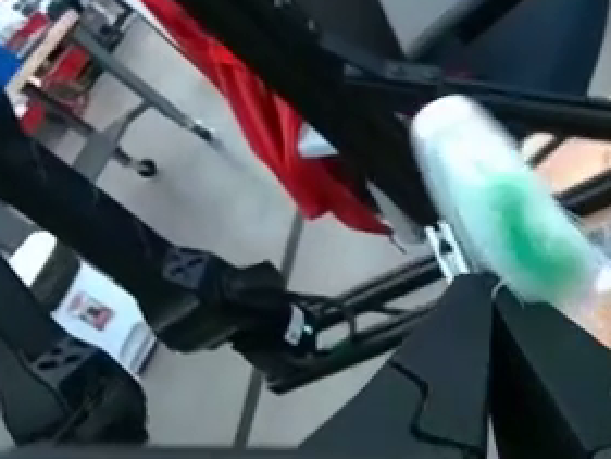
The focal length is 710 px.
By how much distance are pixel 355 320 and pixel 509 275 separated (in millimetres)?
565

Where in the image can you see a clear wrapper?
[501, 216]

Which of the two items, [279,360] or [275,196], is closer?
[279,360]

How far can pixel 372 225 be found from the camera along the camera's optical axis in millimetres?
1369

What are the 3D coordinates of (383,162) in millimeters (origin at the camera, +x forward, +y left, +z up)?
(451, -51, 44)

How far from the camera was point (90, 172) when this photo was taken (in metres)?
3.704

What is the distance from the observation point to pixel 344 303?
0.670 metres

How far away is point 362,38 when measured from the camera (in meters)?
1.262

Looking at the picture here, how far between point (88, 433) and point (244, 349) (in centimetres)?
19.3

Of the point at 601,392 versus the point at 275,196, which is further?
the point at 275,196

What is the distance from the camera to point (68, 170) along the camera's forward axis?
1.879 feet

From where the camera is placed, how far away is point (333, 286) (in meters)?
2.285

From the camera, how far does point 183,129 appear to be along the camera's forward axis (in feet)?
14.283

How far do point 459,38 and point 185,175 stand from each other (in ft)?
10.499

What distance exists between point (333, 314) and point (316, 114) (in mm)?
283

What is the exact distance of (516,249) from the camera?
9.4 centimetres

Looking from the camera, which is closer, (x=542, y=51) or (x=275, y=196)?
(x=542, y=51)

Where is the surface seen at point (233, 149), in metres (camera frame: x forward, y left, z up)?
(3.629, 0.346, 0.409)
